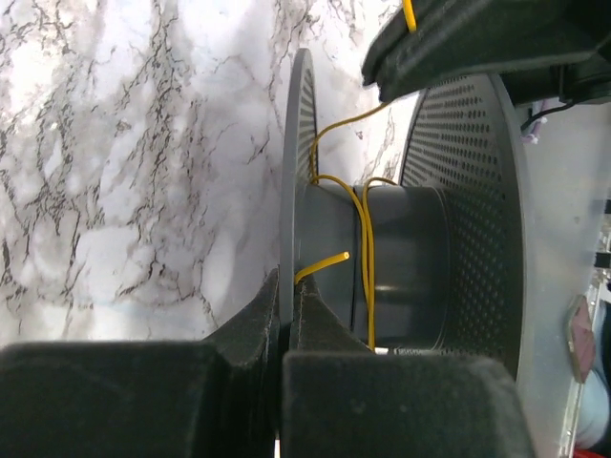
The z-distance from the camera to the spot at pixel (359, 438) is 0.03 m.
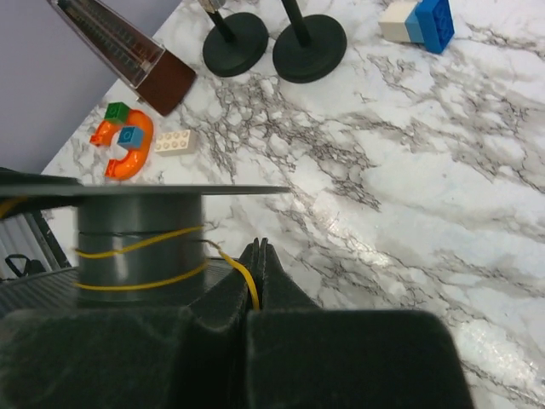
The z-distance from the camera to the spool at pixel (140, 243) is 0.19 m.
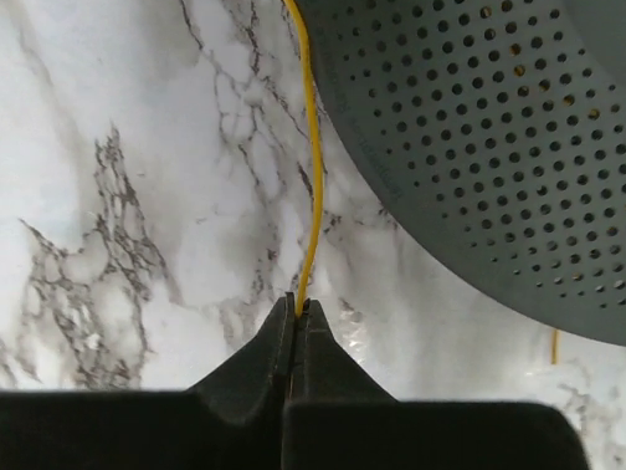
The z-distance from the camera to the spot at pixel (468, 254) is 0.12 m.
